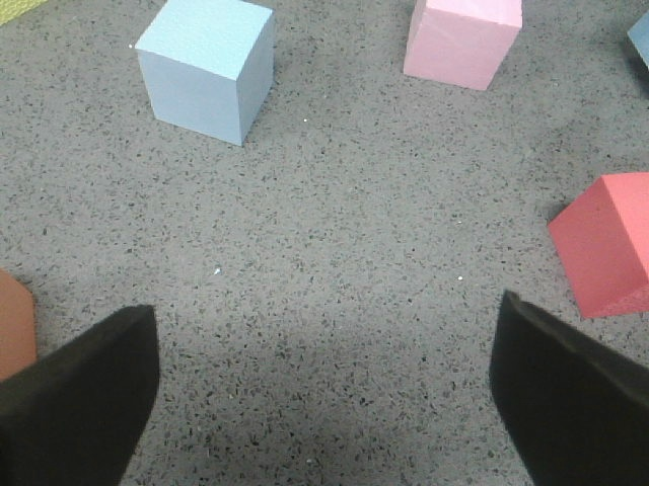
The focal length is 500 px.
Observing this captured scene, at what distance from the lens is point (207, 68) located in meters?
0.27

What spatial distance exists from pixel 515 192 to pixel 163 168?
0.743 ft

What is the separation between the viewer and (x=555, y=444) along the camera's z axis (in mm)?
82

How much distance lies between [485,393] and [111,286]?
0.21 meters

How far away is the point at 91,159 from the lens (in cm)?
30.7

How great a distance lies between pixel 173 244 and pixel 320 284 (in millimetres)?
87

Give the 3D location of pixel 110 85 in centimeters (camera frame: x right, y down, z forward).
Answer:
(-14.4, -9.0, 33.5)

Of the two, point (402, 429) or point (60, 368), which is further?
point (402, 429)

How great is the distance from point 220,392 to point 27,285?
11.9cm

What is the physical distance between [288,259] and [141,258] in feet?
0.27

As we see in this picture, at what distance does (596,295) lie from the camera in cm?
27.7

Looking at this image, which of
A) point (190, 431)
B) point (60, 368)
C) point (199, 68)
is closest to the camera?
point (60, 368)

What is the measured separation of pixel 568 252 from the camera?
299 mm

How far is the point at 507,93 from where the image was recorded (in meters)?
0.37

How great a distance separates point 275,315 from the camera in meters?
0.27

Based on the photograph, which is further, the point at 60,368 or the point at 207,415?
the point at 207,415

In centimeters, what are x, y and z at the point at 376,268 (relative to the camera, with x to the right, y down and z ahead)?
(3.0, 2.9, 29.2)

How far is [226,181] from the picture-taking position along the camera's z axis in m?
0.31

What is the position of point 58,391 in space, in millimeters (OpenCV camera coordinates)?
(-36, 23, 68)

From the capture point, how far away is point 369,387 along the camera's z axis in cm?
26.0

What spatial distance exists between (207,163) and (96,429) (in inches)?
9.82

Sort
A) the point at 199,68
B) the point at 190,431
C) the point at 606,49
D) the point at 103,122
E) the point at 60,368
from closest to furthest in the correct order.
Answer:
the point at 60,368 → the point at 190,431 → the point at 199,68 → the point at 103,122 → the point at 606,49

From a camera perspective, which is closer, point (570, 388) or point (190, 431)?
point (570, 388)
